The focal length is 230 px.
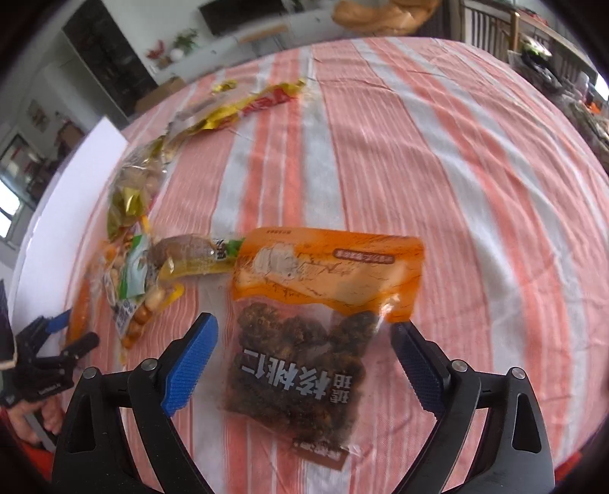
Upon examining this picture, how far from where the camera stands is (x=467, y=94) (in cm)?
18.2

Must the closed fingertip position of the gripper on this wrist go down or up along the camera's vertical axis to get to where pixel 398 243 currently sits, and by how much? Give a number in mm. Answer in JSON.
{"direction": "up", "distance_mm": 40}

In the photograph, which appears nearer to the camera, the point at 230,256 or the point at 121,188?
the point at 230,256

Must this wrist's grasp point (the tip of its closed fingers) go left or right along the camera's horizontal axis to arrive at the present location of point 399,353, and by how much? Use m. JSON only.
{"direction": "right", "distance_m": 0.045}

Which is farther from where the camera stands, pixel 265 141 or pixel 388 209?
pixel 265 141

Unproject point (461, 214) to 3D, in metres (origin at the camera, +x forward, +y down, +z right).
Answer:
(0.130, -0.025, 0.109)

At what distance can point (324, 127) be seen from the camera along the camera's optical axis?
201 mm

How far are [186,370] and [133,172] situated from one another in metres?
0.205

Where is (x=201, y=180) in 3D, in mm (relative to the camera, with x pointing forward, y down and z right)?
(217, -73, -101)

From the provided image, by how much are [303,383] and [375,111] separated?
238 millimetres

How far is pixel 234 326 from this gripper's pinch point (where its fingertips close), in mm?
46

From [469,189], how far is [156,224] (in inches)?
11.23

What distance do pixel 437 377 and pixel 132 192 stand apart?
0.257 metres

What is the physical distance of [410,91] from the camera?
0.201m

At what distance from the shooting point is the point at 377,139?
17.7 centimetres

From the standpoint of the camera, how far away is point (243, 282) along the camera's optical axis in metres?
0.122

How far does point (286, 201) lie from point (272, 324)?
0.317ft

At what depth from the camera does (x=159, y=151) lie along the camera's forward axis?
222mm

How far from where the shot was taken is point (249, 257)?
0.417 ft

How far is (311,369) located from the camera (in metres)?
0.098

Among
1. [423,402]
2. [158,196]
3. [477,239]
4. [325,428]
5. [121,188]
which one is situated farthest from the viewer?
[158,196]

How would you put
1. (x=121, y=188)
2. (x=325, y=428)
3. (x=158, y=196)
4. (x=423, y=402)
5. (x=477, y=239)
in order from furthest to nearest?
(x=158, y=196), (x=121, y=188), (x=477, y=239), (x=325, y=428), (x=423, y=402)

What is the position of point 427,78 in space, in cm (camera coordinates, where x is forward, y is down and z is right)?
(21.0, -22.6, 16.5)

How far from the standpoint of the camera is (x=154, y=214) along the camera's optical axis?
22.0 cm

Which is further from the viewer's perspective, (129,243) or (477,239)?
(129,243)

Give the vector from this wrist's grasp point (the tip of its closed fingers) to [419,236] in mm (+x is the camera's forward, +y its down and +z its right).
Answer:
(4, -46, 73)

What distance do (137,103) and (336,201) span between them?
3.188 m
